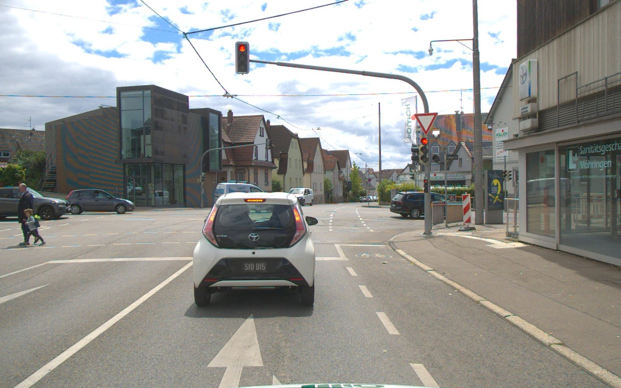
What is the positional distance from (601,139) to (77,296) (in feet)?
31.2

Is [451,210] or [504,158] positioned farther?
[504,158]

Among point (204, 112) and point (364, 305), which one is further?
point (204, 112)

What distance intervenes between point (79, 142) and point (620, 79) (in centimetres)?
4724

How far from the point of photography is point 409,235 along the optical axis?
17683 mm

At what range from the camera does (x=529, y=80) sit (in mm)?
12255

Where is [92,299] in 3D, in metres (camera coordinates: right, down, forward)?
(-3.18, 1.47, 7.44)

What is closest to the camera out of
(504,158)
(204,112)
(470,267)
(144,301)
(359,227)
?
(144,301)

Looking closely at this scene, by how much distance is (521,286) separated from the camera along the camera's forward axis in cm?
838

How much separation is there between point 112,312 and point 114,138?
137 ft

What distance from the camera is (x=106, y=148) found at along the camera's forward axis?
45571 millimetres

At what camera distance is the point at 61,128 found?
51537 mm

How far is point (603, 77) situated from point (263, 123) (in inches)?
2360

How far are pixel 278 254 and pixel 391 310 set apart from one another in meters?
1.61

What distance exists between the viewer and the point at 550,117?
39.5ft

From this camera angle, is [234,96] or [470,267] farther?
[234,96]

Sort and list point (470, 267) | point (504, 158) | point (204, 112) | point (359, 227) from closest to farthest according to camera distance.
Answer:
point (470, 267) < point (359, 227) < point (504, 158) < point (204, 112)

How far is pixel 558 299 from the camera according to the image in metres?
7.27

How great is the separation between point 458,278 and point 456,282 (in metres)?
0.31

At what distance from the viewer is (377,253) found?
13.1m

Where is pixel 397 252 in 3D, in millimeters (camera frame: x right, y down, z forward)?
(2135, 1522, 13565)

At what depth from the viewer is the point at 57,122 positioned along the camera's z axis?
2158 inches

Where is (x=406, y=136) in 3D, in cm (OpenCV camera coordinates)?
(977, -564, 5648)
